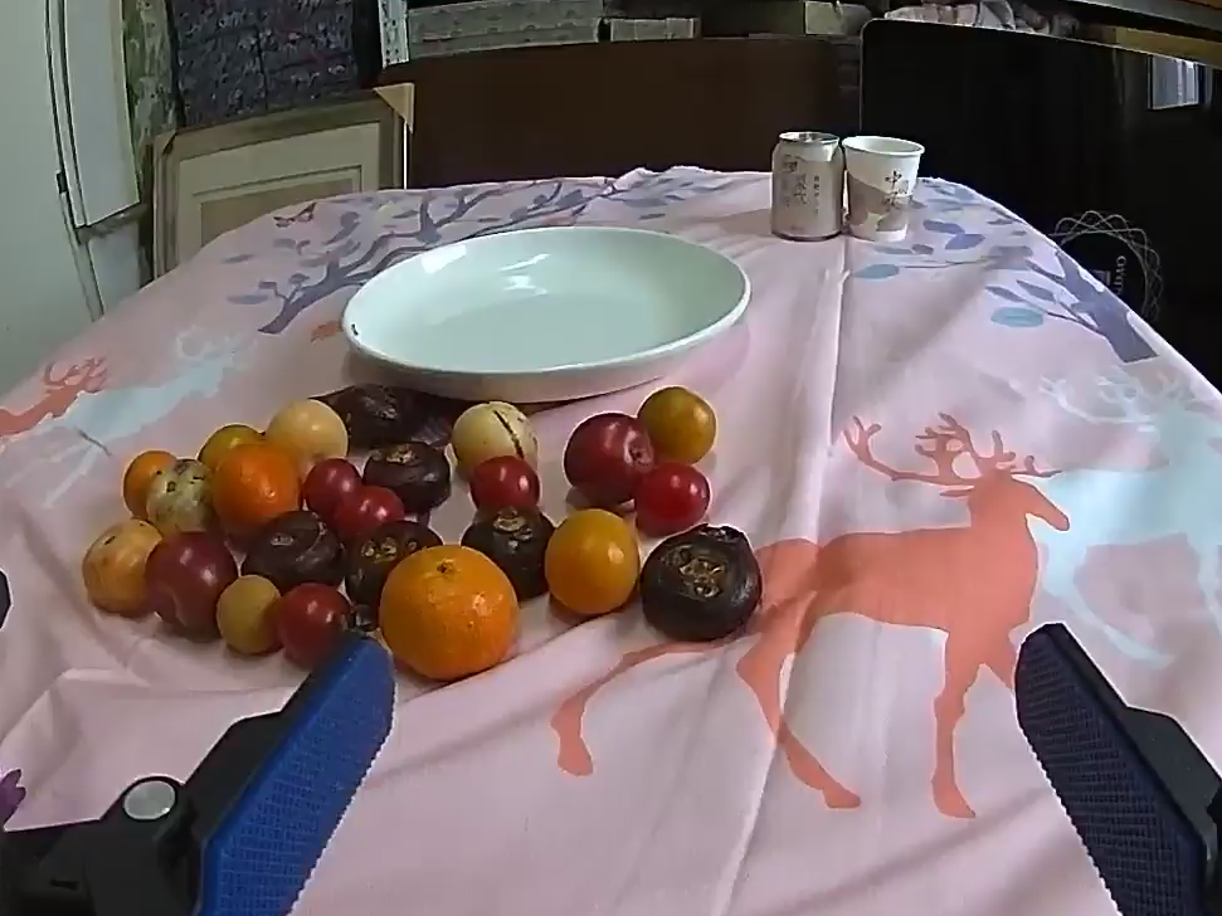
(1) After trading the spots of the large orange located at x=448, y=602 and the paper cup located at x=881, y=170, which way would the paper cup have moved in the picture, left or right?
Solution: left
(2) To increase the gap between the large orange located at x=448, y=602 and the paper cup by moving only the large orange located at x=448, y=602, do I sweep it right or left in the image?
Solution: left
(3) Which of the paper cup or the large orange located at x=448, y=602 would a wiper moving downward from the image's top border reach sooner?
Solution: the paper cup
(4) Picture a shutter sliding down over the image from the top. Which gets covered first: the dark fruit located at x=700, y=584 or the paper cup?
Solution: the paper cup
